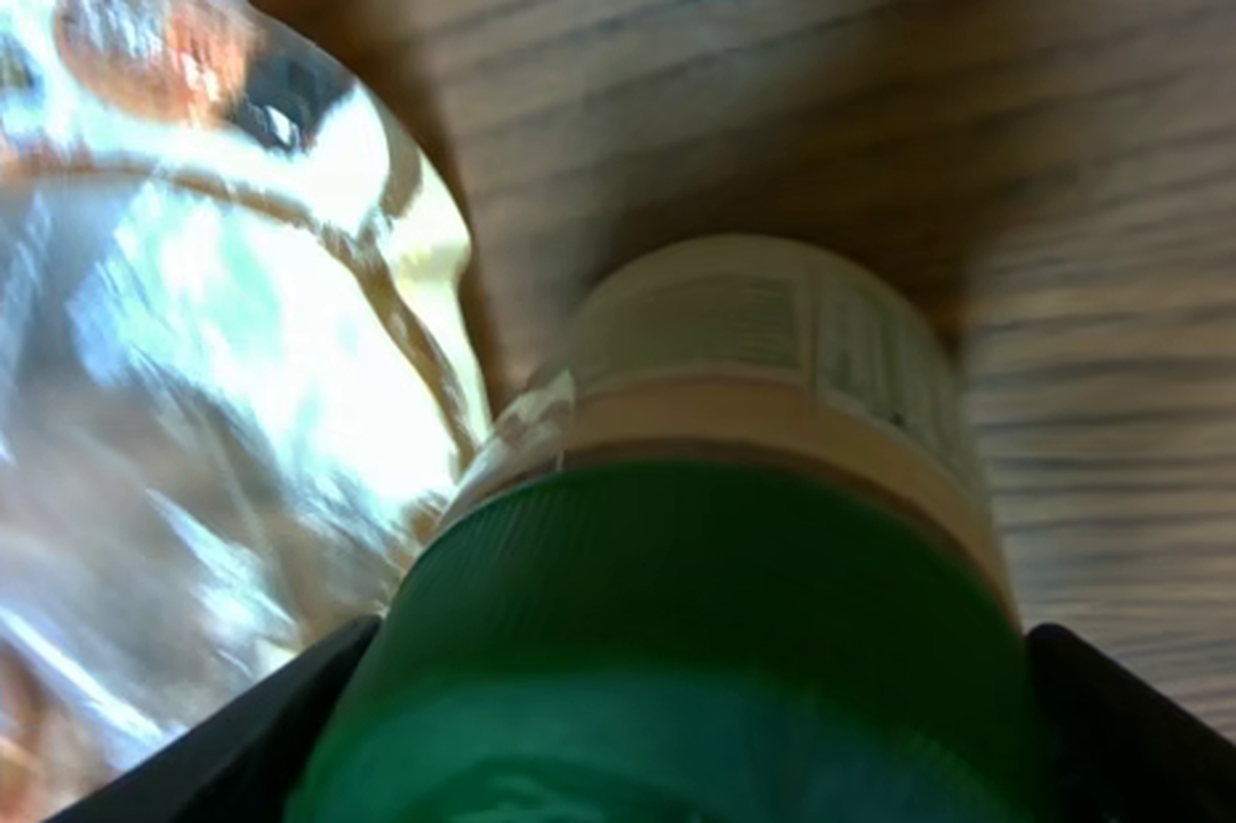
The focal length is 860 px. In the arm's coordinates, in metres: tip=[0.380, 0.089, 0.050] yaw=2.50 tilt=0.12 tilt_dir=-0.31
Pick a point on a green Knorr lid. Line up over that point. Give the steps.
Green Knorr lid: at (689, 649)
Going straight down, the gripper lands at: (771, 406)
Gap right in the image ≈ 0.000 m
Gap up in the image ≈ 0.029 m (measured parallel to the ground, though from here the point appears below the landing spot)
Image right, in the arm's axes = (cos(yaw), sin(yaw)) = (cos(2.50), sin(2.50)) = (-0.801, 0.598)
Image up, in the arm's axes = (-sin(yaw), cos(yaw)) = (-0.598, -0.801)
Move = gap right × image right + gap up × image up = 0.000 × (-0.801, 0.598) + 0.029 × (-0.598, -0.801) = (-0.017, -0.023) m
Target = tip + move = (0.380, 0.089) + (-0.017, -0.023) = (0.363, 0.066) m
Distance to move = √((-0.017)² + (-0.023)²) = 0.029 m
Lined up before the move (within 0.02 m)? 0.029 ≥ 0.02, so no
